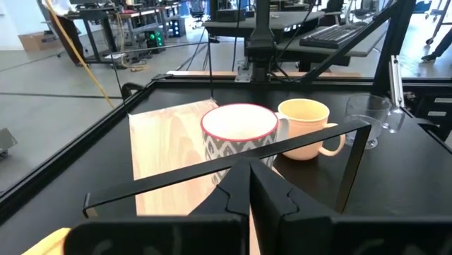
**Question:** Tell me if the handle @ (327, 152) is further right than the fingers.
A: No
B: Yes
**Answer:** B

**Question:** Along the gripper's forward direction, how far do the fingertips have left to the handle @ (327, 152)?
A: 0.132 metres
B: 0.267 metres
**Answer:** B

**Question:** Teleop check — nudging the hand 0.23 metres forward, would it still be short of the mug @ (242, 127)?
A: No
B: Yes
**Answer:** A

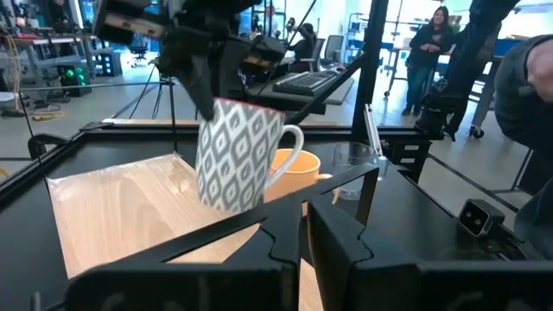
**Question:** Tell me if the mug @ (238, 138) is further right than the fingers.
A: Yes
B: No
**Answer:** B

**Question:** Along the gripper's forward direction, how far do the fingertips have left to the mug @ (238, 138)?
A: 0.085 metres
B: 0.149 metres
C: 0.459 metres
D: 0.261 metres
**Answer:** B

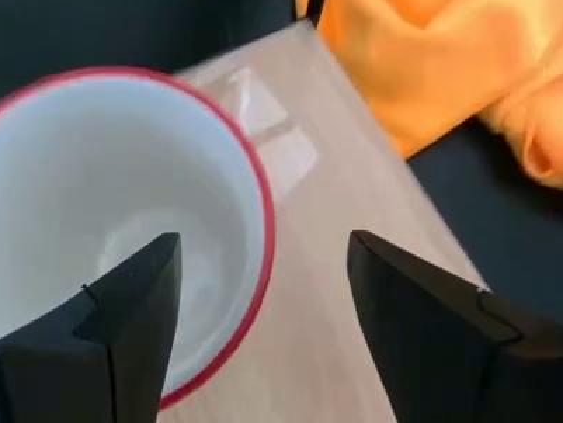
**Question:** Tell me if the white mug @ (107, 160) is further right than the fingers.
A: Yes
B: No
**Answer:** B

**Question:** Along the gripper's forward direction, how far do the fingertips have left to the white mug?
A: 0.065 metres
B: 0.035 metres
**Answer:** B

